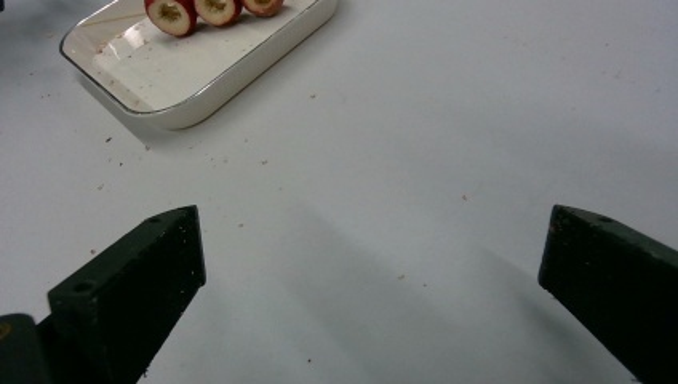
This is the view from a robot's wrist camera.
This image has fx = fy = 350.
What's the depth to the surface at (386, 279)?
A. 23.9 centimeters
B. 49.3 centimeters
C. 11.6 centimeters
C. 11.6 centimeters
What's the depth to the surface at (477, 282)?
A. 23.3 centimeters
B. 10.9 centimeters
B. 10.9 centimeters
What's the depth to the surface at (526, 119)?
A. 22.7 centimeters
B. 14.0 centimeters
B. 14.0 centimeters
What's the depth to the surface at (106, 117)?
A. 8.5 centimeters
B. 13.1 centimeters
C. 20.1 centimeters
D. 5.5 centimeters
C. 20.1 centimeters
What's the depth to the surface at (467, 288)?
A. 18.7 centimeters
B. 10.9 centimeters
B. 10.9 centimeters
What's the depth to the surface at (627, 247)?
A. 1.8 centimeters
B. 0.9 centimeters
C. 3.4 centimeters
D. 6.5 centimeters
D. 6.5 centimeters
